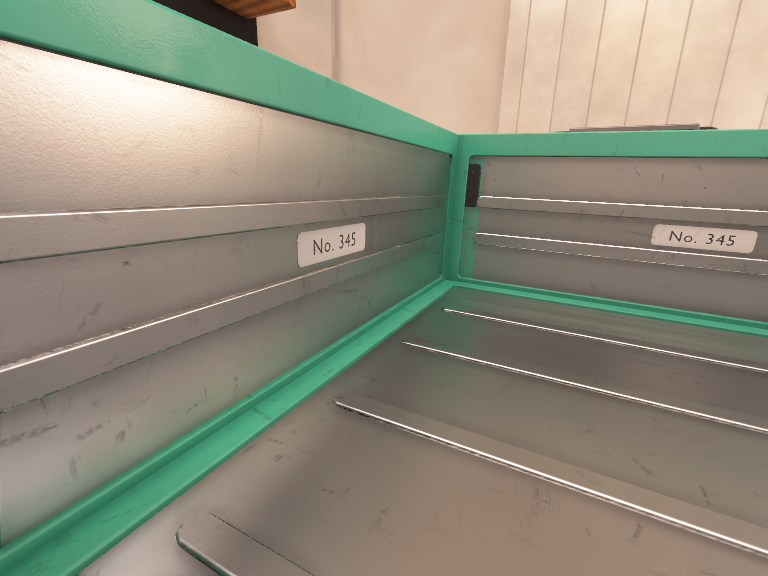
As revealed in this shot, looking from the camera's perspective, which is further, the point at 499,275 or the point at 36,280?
the point at 499,275

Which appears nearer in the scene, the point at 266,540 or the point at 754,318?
the point at 266,540

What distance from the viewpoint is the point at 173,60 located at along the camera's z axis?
0.12m

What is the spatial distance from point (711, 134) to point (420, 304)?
0.27m

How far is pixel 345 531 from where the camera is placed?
120 mm

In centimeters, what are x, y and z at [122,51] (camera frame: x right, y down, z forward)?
(-7.4, -6.7, 10.6)

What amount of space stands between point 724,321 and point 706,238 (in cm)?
7.3

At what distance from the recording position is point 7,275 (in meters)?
0.09

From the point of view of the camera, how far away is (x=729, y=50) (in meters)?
1.15

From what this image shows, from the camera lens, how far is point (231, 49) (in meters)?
0.14

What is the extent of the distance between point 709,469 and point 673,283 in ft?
0.76

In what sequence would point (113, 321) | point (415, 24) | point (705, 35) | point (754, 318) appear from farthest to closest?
1. point (415, 24)
2. point (705, 35)
3. point (754, 318)
4. point (113, 321)

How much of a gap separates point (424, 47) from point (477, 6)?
0.850 ft

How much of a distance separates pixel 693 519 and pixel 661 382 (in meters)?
0.12

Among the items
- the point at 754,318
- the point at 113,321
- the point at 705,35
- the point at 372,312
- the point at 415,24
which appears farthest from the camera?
the point at 415,24

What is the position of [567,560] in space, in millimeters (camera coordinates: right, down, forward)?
(55, 82, 113)

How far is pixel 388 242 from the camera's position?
0.28 metres

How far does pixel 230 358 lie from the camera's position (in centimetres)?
16.3

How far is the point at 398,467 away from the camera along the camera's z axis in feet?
0.48

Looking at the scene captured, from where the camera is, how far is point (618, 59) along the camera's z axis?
1.27 metres

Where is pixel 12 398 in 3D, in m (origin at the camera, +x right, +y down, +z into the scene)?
(-0.096, 0.028, 0.097)

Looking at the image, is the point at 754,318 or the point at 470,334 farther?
the point at 754,318

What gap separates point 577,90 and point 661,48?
0.25 m
